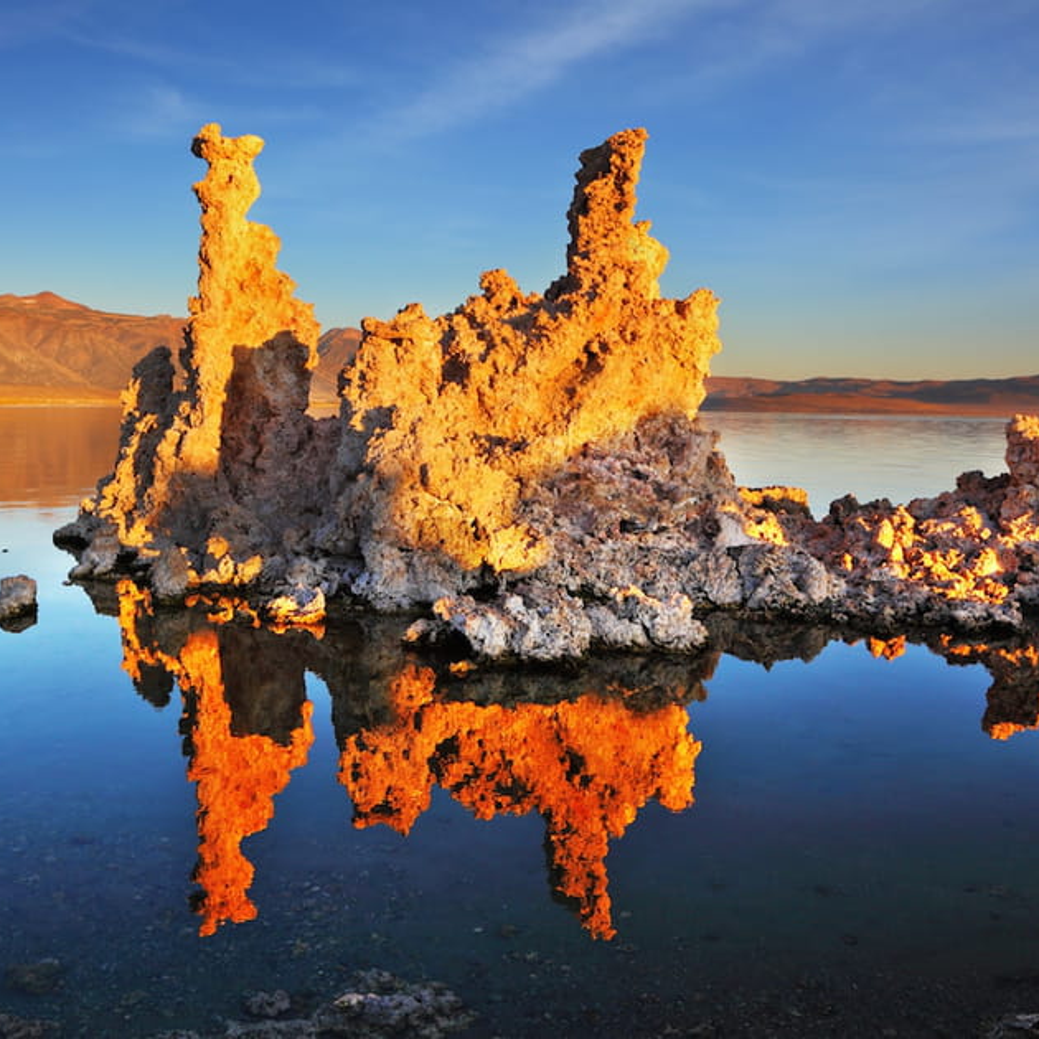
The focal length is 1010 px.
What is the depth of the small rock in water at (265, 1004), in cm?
757.0
